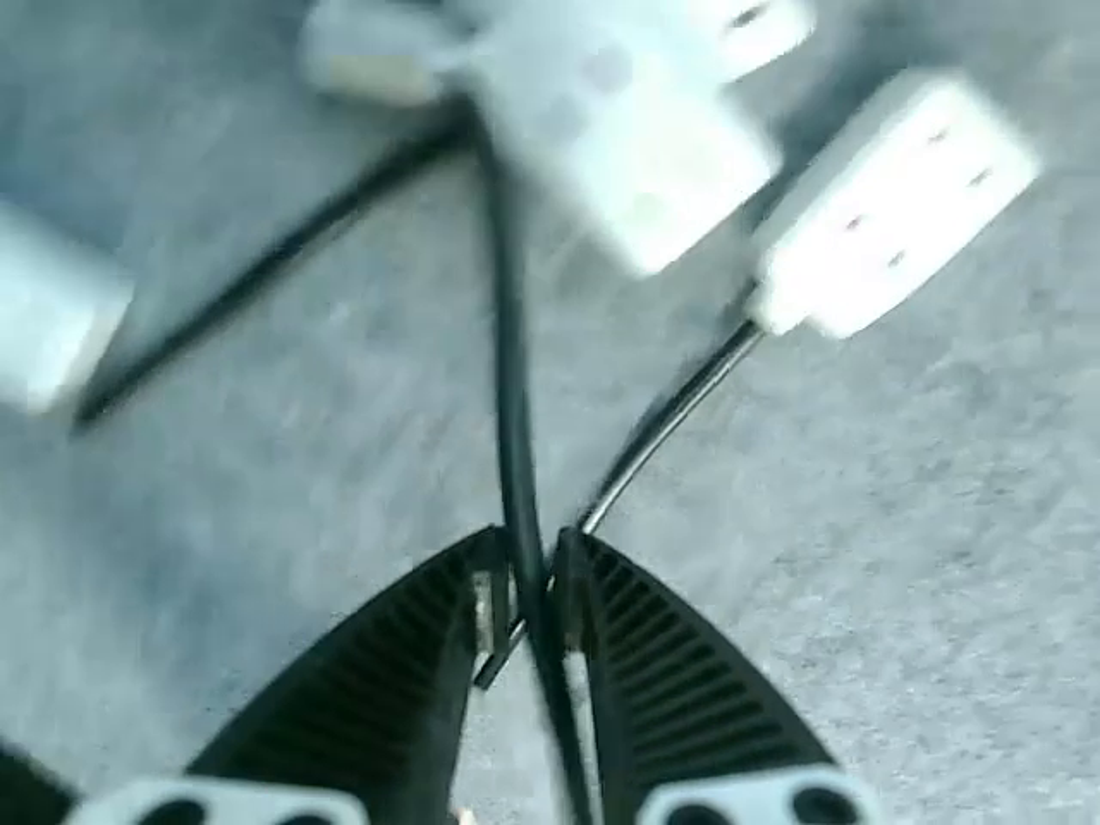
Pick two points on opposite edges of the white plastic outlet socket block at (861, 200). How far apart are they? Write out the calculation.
Real size: about 3.4 cm
Opposite edges: (820, 159), (933, 272)
Apparent size = sqrt((933 - 820)^2 + (272 - 159)^2) = 160 px
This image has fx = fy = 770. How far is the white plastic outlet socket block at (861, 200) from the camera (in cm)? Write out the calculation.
Depth = focal length * real size / apparent size = 770 * 3.4 / 160 = 16.4 cm
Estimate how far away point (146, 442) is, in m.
0.192
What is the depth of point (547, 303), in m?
0.180
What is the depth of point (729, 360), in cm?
18.6
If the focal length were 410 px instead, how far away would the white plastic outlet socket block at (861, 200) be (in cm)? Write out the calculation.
Depth = focal length * real size / apparent size = 410 * 3.4 / 160 = 8.7 cm
